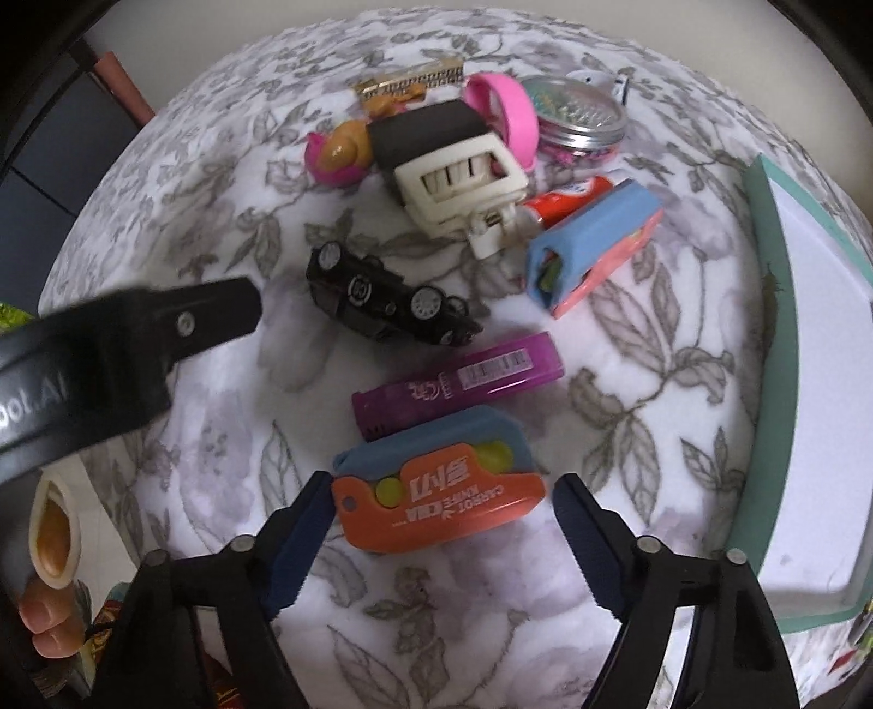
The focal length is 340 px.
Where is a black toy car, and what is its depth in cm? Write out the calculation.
Location: (387, 303)
Edge pixels: (373, 339), (402, 278)
Span in pixels = √((402 − 373)² + (339 − 278)²) = 68 px
Physical span ≈ 2.4 cm
Distance = focal length × physical span ÷ span in pixels = 340 × 2.4 ÷ 68 = 12.0 cm
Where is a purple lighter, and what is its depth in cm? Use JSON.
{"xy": [458, 378], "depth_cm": 12.1}
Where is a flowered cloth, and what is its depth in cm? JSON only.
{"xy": [644, 349], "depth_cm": 12.5}
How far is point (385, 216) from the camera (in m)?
0.152
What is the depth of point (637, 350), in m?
0.126
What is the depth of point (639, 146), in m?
0.149
